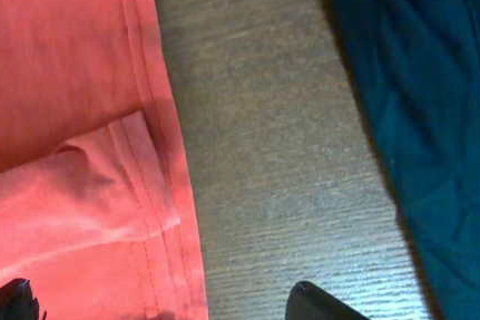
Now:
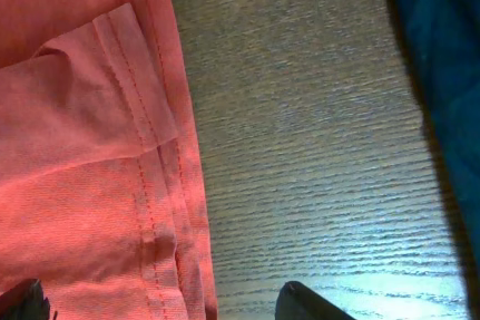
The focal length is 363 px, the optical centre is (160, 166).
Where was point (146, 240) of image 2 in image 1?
[150, 315]
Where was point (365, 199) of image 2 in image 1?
[350, 281]
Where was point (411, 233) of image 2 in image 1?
[394, 314]
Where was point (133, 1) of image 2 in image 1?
[143, 108]
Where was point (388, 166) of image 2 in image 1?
[368, 252]
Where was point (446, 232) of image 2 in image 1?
[425, 313]
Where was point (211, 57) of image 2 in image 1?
[210, 153]
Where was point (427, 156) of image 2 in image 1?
[402, 244]
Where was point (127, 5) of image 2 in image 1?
[138, 112]
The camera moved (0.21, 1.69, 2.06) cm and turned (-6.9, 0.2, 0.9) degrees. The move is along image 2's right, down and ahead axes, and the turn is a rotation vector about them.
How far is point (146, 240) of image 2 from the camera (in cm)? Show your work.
In image 1: (150, 315)
Lens distortion: small
With the camera's turn undone = (150, 315) rotated by (6.9, -0.2, -0.9) degrees = (151, 266)
Shift in y = 266 - 240 = 26 px
Pixels from centre = 266 - 166 = 100 px
Depth = (focal length * move down - pixels from centre * move ahead) / shift = (363 * 1.69 - 100 * 2.06) / 26 = (613.47 - 206) / 26 = 407.47 / 26 = 15.7 cm
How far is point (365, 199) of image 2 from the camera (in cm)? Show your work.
In image 1: (350, 281)
Lens distortion: small
With the camera's turn undone = (350, 281) rotated by (6.9, -0.2, -0.9) degrees = (344, 231)
Shift in y = 231 - 199 = 32 px
Pixels from centre = 231 - 166 = 65 px
Depth = (focal length * move down - pixels from centre * move ahead) / shift = (363 * 1.69 - 65 * 2.06) / 32 = (613.47 - 133.9) / 32 = 479.57 / 32 = 15.0 cm
